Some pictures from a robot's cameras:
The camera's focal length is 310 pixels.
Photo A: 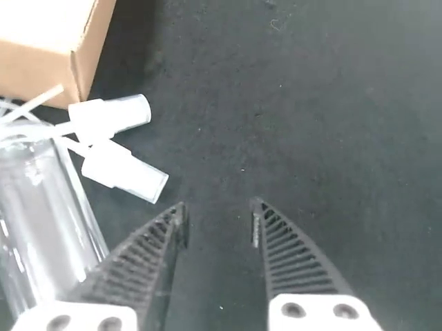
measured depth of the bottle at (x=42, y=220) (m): 0.160
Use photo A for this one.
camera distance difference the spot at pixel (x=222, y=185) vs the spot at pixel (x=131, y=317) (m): 0.128
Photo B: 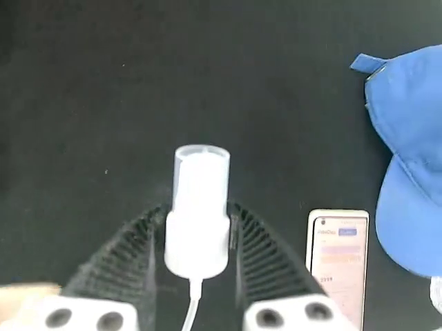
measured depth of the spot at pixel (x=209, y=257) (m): 0.118
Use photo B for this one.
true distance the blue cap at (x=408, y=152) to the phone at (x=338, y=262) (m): 0.139
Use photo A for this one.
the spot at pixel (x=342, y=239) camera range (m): 0.212
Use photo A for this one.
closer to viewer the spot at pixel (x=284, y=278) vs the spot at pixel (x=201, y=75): spot at pixel (x=284, y=278)
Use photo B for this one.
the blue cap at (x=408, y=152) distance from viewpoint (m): 0.335
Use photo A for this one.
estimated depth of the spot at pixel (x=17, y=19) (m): 0.138
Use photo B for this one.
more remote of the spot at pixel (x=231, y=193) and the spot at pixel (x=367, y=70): spot at pixel (x=367, y=70)
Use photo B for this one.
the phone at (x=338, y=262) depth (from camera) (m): 0.327
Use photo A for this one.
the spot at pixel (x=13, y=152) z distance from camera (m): 0.164
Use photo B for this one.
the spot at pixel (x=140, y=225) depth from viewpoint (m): 0.111
